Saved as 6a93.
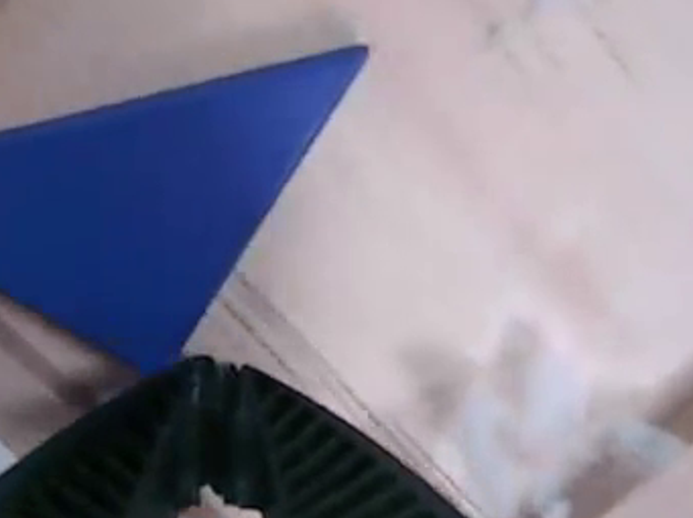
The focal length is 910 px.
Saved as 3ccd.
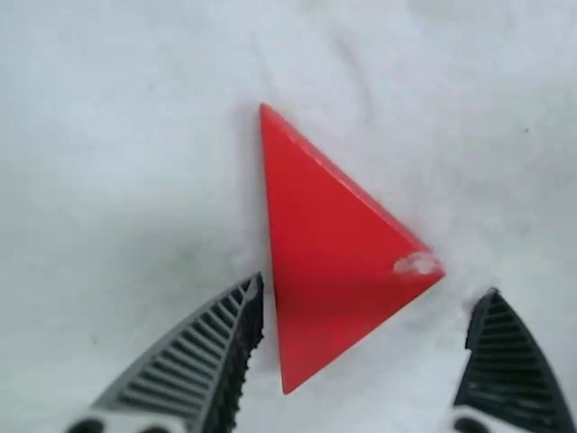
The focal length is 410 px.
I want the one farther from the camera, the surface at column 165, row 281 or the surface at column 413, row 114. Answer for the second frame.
the surface at column 165, row 281
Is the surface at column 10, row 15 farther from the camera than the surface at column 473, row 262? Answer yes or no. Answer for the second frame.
no
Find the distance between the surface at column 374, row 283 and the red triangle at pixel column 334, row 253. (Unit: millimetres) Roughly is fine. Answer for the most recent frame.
15mm
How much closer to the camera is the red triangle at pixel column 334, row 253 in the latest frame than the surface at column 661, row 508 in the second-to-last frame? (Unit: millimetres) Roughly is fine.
28mm
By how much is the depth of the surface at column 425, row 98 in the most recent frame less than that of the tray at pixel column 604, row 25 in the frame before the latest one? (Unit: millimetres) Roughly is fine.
21mm
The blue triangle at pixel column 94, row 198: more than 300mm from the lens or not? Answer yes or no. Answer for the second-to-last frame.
no
